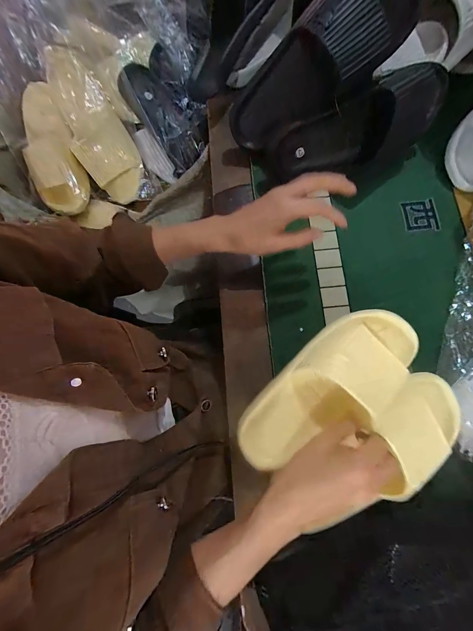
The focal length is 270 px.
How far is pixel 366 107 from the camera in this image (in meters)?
0.360

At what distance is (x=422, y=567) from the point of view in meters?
0.279

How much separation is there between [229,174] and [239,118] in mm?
89

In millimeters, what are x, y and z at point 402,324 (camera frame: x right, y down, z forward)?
(199, 11, 324)

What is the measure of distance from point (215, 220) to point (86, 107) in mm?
399

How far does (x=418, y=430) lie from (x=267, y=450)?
17.6cm

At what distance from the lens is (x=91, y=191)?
1.844 ft

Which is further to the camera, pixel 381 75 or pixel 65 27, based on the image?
pixel 65 27

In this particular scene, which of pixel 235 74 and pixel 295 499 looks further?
pixel 235 74

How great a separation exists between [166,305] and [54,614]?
25.34 inches

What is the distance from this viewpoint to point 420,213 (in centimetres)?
44.0

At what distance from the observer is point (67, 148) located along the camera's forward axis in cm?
51.5

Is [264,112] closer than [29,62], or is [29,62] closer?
[264,112]

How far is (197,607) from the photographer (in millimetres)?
256

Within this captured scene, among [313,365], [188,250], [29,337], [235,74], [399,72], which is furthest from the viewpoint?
[235,74]

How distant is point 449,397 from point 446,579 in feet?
0.586

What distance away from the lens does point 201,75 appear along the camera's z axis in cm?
49.7

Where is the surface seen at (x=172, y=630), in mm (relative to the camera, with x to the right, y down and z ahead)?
(-60, 292, 250)

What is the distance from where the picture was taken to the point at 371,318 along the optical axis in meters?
0.331

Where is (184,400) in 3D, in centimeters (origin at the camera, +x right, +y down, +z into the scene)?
(-7.7, 12.5, 39.7)

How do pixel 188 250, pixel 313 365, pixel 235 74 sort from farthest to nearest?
pixel 235 74, pixel 188 250, pixel 313 365

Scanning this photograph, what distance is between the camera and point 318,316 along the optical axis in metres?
0.403

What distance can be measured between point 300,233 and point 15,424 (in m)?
0.308
